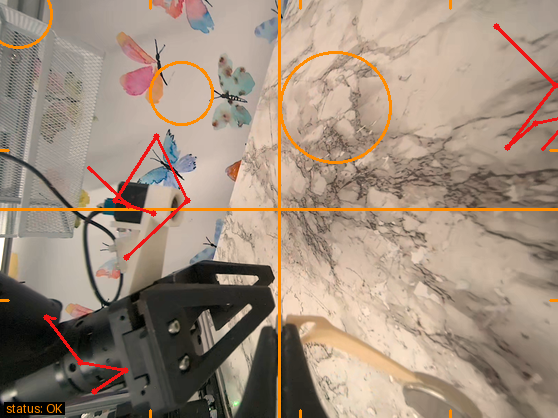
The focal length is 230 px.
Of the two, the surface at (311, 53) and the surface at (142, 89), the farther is the surface at (142, 89).
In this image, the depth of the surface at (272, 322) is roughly 32.2 cm.
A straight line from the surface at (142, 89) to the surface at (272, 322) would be 48.9 cm long.
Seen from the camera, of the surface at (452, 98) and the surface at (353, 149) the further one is the surface at (353, 149).
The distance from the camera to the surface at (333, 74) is 30.5 cm.
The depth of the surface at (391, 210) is 20.4 cm.
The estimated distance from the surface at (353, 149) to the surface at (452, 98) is 9.2 cm.
